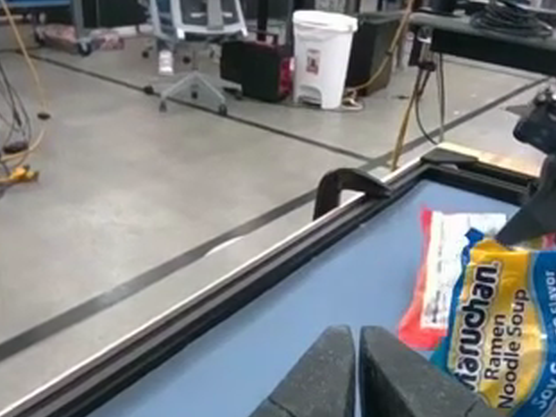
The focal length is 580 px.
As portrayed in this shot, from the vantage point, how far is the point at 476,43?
1094 mm

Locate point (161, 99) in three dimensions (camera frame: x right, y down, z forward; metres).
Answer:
(-0.766, -0.718, 3.944)

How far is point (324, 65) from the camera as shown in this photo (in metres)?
4.004

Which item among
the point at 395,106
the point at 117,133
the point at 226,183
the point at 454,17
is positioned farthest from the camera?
the point at 395,106

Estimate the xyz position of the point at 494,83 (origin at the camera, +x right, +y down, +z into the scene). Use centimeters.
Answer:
(185.1, -106.4, 493.5)

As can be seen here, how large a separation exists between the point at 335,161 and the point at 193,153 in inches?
30.47

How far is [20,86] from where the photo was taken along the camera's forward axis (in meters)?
3.996

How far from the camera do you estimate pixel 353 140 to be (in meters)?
3.603

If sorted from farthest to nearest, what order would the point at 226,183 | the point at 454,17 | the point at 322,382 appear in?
the point at 226,183, the point at 454,17, the point at 322,382

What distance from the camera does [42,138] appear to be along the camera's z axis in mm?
3223

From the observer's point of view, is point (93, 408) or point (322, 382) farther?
point (93, 408)

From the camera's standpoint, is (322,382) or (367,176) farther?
(367,176)

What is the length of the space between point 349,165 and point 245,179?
2.073 ft

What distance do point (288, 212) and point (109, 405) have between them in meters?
2.259

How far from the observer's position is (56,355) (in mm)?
1651

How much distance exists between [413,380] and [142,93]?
424.7cm

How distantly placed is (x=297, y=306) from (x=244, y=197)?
226.1 centimetres

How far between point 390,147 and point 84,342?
2325 millimetres

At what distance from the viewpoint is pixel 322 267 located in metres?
0.524

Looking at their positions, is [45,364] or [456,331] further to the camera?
[45,364]

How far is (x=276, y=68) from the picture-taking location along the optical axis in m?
4.036

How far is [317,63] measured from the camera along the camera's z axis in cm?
402.0

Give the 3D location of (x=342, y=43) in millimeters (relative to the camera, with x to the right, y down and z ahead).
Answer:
(433, -1086, 3908)
